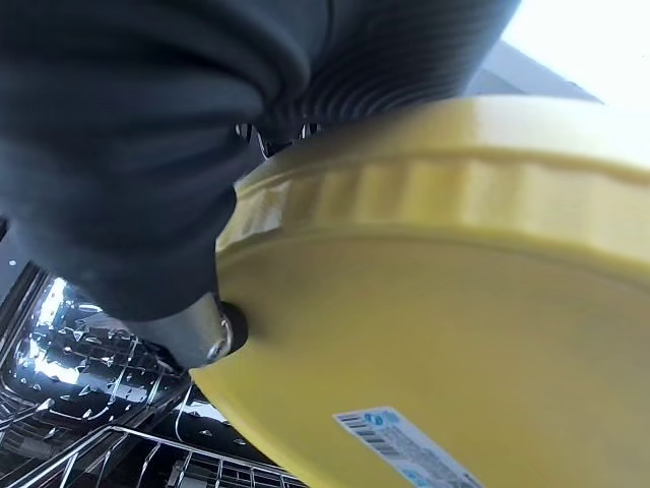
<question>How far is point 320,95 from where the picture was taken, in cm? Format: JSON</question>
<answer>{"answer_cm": 7.5}</answer>
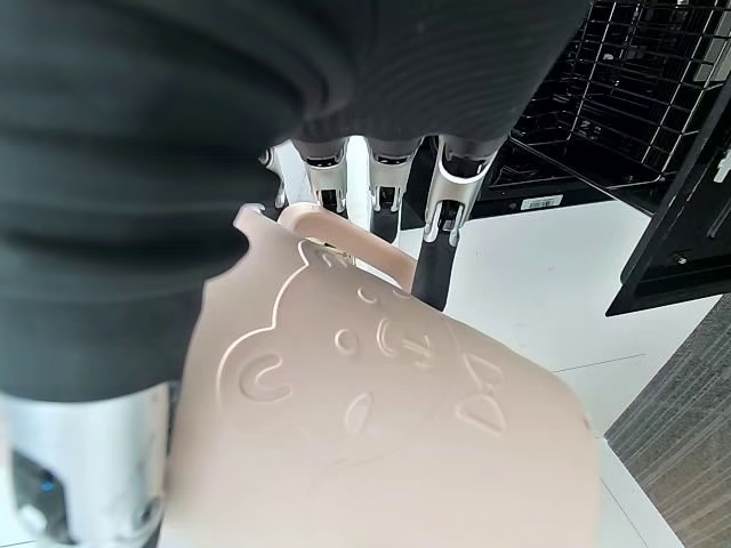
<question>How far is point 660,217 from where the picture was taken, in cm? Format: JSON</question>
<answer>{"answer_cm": 27.3}</answer>
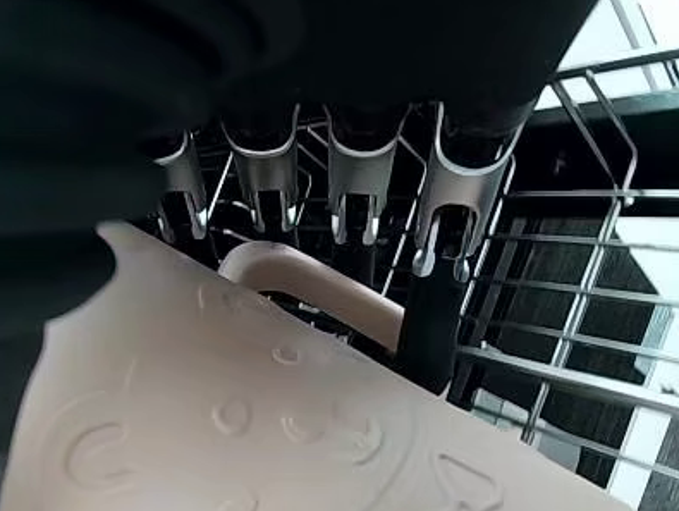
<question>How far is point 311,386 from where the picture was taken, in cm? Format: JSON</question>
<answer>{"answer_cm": 10.7}</answer>
